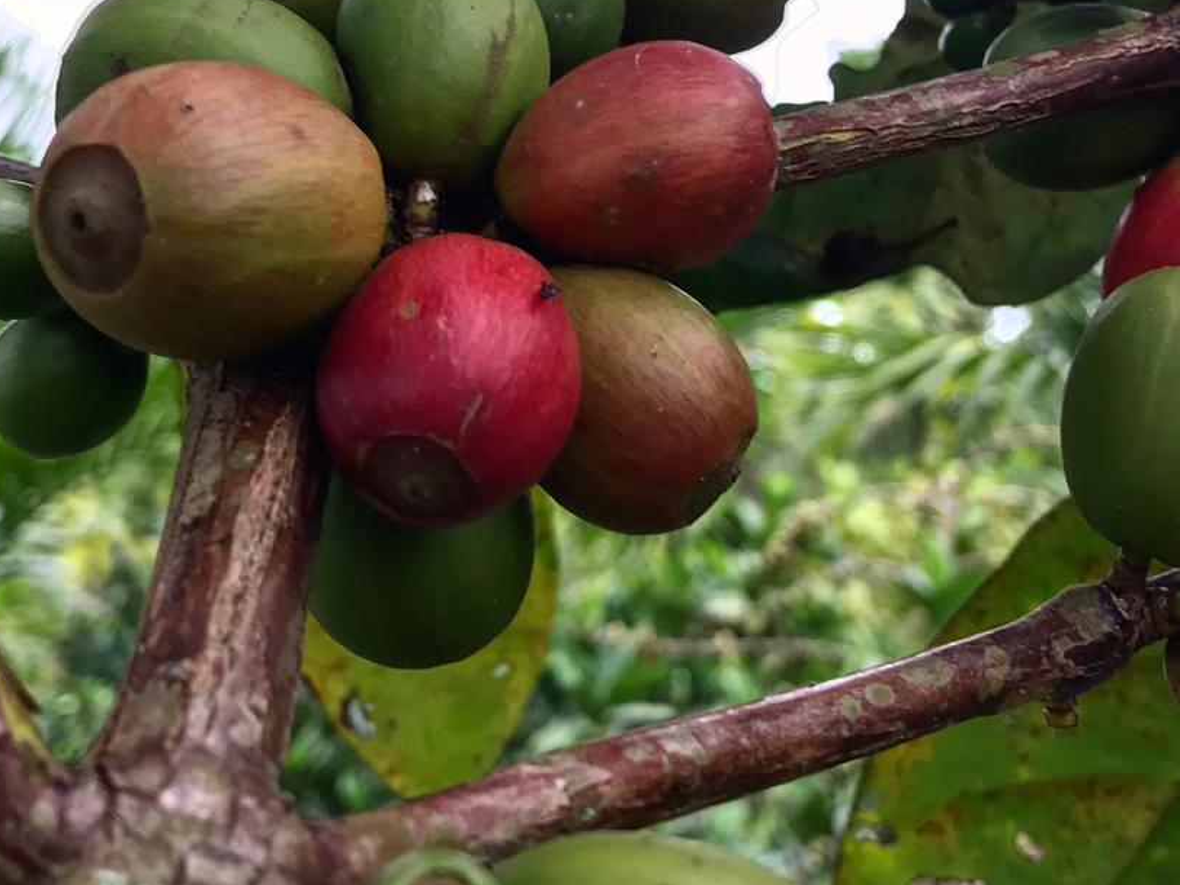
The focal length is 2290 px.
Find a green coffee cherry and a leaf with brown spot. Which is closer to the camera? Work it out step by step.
Green coffee cherry: at (60, 385), depth: about 17.4 cm
Leaf with brown spot: at (441, 699), depth: about 23.5 cm
Compare the depths: 17.4 < 23.5
Closer: green coffee cherry
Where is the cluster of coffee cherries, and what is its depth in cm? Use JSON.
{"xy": [430, 130], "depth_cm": 16.7}
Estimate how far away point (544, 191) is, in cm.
16.4
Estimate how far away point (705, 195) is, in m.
0.16
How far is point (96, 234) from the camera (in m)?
0.15
